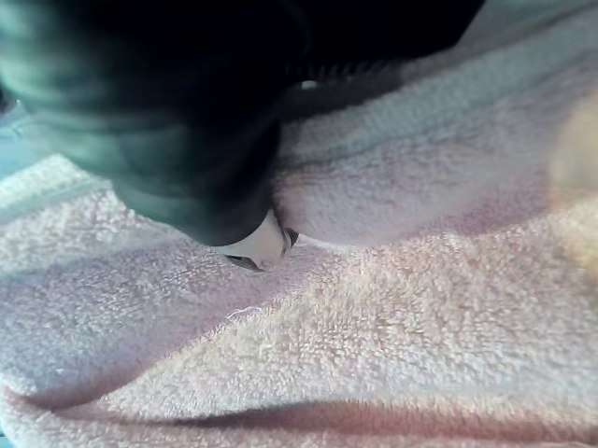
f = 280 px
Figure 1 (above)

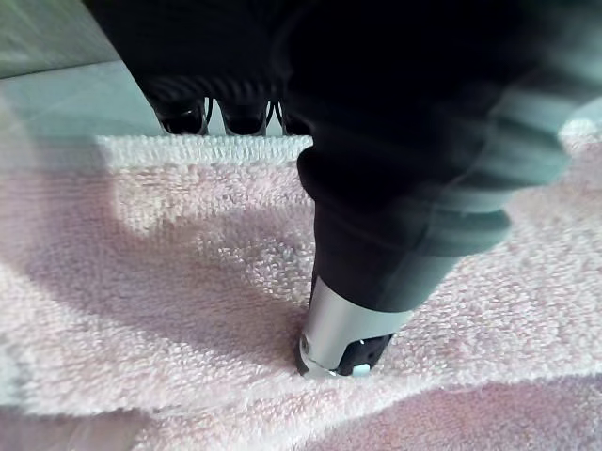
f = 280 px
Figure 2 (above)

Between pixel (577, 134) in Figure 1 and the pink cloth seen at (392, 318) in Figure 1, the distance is 9.4 cm.
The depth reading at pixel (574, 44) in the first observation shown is 9.1 cm.
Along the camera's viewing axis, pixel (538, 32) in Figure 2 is 4.0 cm out.
